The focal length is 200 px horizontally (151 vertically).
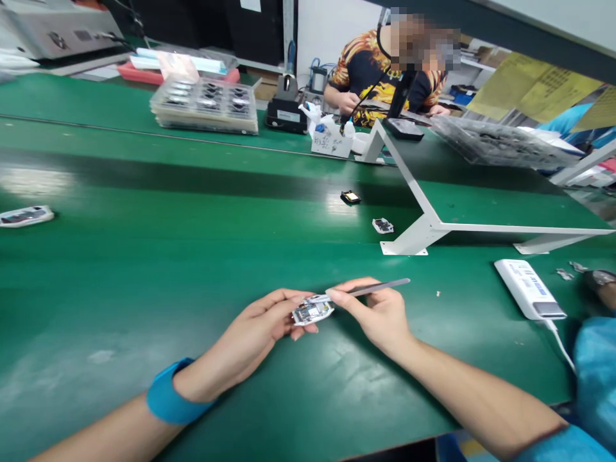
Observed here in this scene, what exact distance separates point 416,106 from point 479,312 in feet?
3.709

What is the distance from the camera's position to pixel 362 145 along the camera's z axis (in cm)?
61.1

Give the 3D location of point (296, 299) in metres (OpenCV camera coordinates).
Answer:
(-0.013, 0.112, 0.262)

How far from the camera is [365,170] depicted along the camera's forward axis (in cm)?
62.8

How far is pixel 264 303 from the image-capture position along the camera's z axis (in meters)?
0.264

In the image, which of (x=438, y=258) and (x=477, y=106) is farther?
(x=477, y=106)

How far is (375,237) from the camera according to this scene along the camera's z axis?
0.400m

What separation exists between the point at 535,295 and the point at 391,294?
0.321 m

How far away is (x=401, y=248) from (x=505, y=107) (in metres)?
0.558

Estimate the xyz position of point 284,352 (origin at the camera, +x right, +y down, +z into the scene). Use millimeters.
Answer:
(-27, 205, 271)

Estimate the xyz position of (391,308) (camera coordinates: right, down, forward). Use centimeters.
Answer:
(9.8, 12.2, 22.5)

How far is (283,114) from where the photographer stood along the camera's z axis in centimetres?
64.4

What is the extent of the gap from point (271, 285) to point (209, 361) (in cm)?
13.7

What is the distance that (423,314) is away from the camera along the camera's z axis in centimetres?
30.2

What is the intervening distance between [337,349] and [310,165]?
0.556 meters

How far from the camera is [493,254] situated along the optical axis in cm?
39.0

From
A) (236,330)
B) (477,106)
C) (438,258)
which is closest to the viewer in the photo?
(236,330)

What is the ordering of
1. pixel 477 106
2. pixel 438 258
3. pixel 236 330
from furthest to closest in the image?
pixel 477 106
pixel 438 258
pixel 236 330

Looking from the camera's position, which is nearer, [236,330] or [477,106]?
[236,330]

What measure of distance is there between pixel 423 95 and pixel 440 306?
1.104 m

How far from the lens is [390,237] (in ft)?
1.307

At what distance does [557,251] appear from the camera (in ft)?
1.330
